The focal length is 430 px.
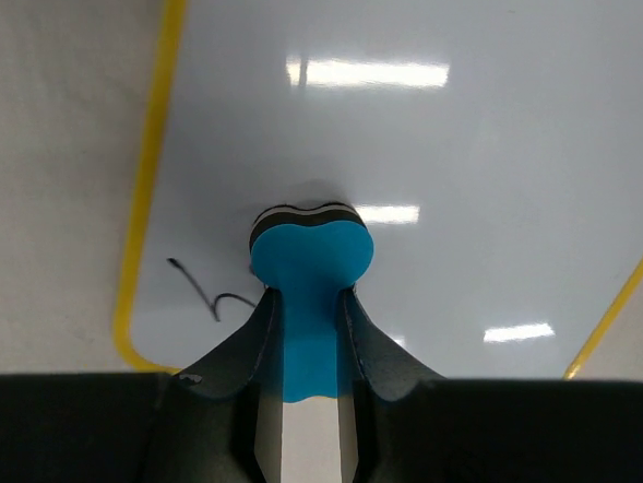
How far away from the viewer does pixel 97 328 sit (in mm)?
157

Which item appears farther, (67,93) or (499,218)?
(499,218)

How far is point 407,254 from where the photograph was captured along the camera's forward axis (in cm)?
15.9

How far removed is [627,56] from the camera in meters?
0.139

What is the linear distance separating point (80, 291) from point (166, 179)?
5.3 cm

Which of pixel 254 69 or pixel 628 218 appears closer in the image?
pixel 254 69

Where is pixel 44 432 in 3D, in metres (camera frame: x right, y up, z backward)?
(-0.020, -0.014, -0.030)

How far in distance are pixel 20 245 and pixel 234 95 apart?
87 mm

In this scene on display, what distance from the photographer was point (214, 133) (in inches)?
5.21

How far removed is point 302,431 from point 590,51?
0.603 feet

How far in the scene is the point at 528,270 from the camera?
0.559 feet

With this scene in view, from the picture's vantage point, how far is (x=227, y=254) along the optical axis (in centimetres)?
15.1

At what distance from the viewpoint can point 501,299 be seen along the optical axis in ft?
0.574

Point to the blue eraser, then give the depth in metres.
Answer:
(311, 254), 0.131 metres

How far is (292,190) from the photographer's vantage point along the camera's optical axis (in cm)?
14.3

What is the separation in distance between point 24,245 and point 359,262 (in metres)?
0.111

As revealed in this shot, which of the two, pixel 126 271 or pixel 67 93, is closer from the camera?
pixel 67 93

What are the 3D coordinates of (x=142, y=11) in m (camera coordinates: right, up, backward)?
(-0.049, 0.063, -0.116)
